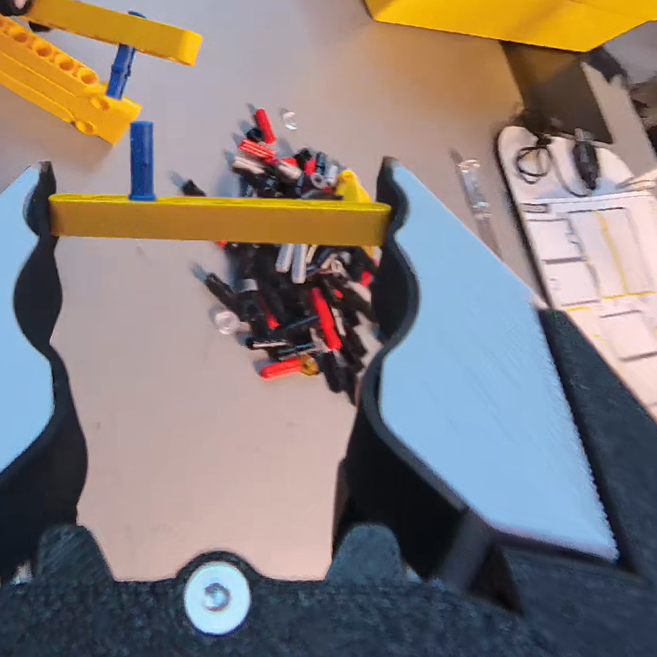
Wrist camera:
[request] Quick one: depth of the spot at pixel column 443, row 541? Don't use digits.
[reply] Eight centimetres
[request] Quick one: depth of the spot at pixel column 288, row 147? Don't use digits.
[reply] Twenty-six centimetres
[request] Quick one: depth of the spot at pixel column 317, row 401? Don't use digits.
[reply] Twenty-three centimetres
[request] Quick one: depth of the spot at pixel column 281, row 186? Don't use digits.
[reply] Twenty-four centimetres
[request] Quick one: depth of the spot at pixel column 403, row 380? Don't use digits.
[reply] Eight centimetres
[request] Quick one: depth of the spot at pixel column 151, row 616? Don't use digits.
[reply] Five centimetres
[request] What is the true 3D distance from the spot at pixel column 111, row 150 to the spot at pixel column 288, row 147? Don't use digits.
[reply] Nine centimetres
